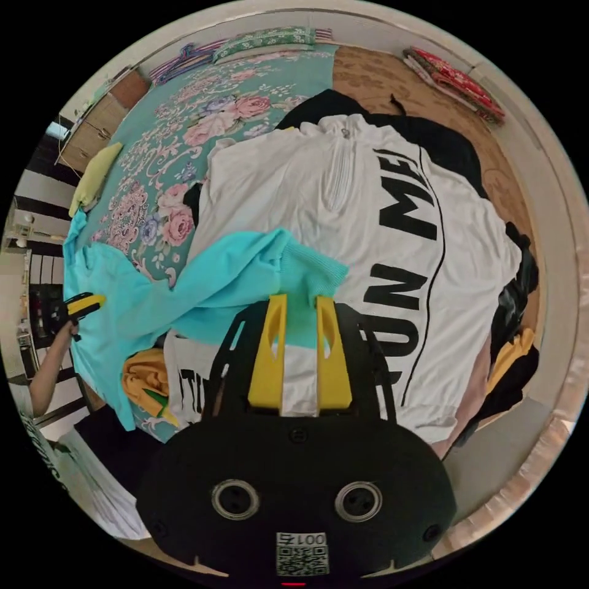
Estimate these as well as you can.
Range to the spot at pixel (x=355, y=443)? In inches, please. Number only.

1.6

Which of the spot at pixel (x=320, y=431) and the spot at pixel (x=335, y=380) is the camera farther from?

spot at pixel (x=335, y=380)

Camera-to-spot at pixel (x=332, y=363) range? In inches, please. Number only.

2.9

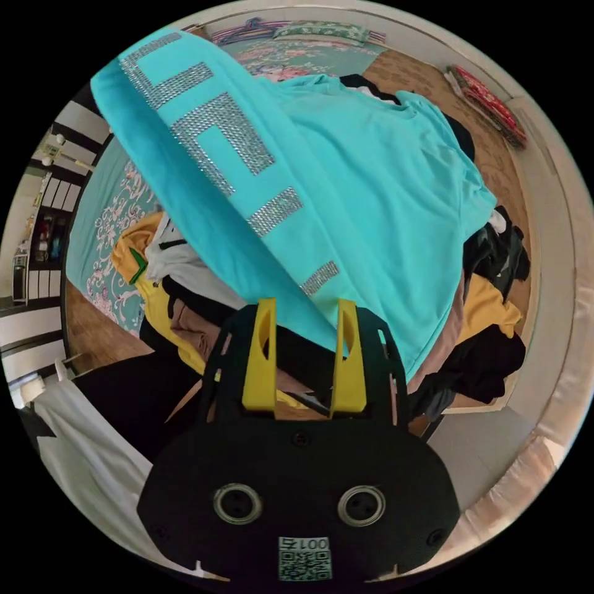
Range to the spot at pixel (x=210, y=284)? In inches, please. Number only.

11.1

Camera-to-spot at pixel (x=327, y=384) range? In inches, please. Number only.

12.8

